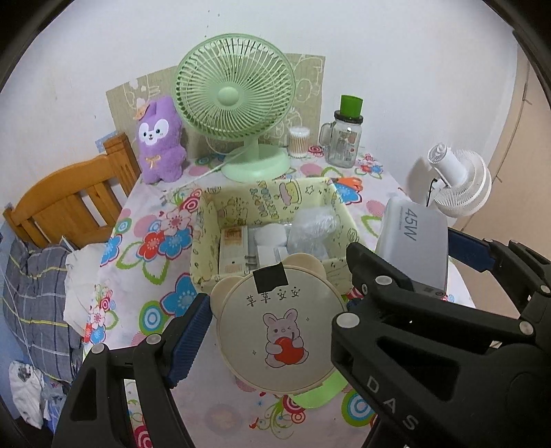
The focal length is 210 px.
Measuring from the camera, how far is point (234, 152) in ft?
1.67

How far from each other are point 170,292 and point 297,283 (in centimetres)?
25.8

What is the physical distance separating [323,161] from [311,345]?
515 millimetres

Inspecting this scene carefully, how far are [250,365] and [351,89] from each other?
0.66 metres

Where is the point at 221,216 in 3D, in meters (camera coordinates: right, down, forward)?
(-0.091, -0.039, 0.330)

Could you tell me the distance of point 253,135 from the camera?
37.4 centimetres

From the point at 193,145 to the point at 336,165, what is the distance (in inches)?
15.82

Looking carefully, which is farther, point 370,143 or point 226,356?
point 370,143

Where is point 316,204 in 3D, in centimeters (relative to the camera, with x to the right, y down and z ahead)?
(6.3, -5.9, 33.7)

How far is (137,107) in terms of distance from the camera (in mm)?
390

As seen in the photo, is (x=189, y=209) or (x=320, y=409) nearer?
(x=320, y=409)

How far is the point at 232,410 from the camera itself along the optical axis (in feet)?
0.63

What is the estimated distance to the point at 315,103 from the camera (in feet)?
1.63

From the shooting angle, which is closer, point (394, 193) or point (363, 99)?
point (394, 193)

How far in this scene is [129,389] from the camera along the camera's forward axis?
18.7cm

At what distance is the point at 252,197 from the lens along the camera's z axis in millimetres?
311

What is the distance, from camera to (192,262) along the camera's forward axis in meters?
0.21

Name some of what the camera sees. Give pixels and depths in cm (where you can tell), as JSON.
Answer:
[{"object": "yellow storage box", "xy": [207, 221], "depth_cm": 27.9}, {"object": "round cream mirror case", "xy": [281, 331]}, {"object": "plastic bag", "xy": [312, 231], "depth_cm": 27.7}, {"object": "green fan", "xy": [238, 103], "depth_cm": 28.7}, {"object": "wooden chair", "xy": [69, 203]}]
